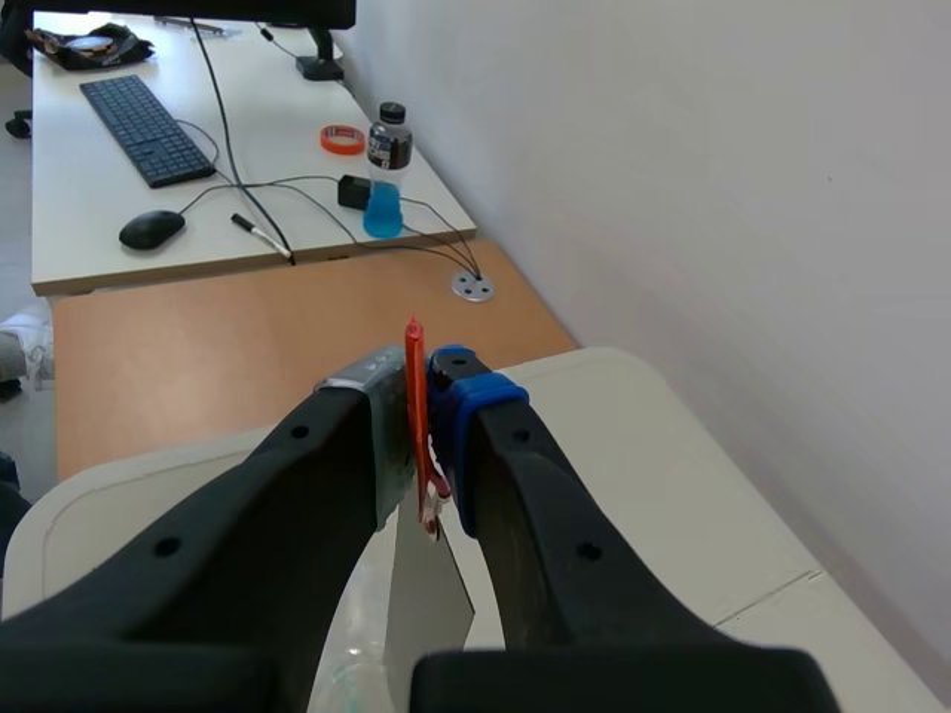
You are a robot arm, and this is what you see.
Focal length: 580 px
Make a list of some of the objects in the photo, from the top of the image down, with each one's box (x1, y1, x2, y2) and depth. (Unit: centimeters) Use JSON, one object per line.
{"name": "black plastic bag", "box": [25, 24, 155, 71], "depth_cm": 123.6}
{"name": "black keyboard", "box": [80, 76, 215, 189], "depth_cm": 105.1}
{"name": "clear plastic bottle", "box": [364, 102, 413, 239], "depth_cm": 88.1}
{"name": "black power adapter", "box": [337, 175, 371, 211], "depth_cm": 101.6}
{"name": "black computer mouse", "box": [119, 211, 186, 251], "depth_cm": 86.7}

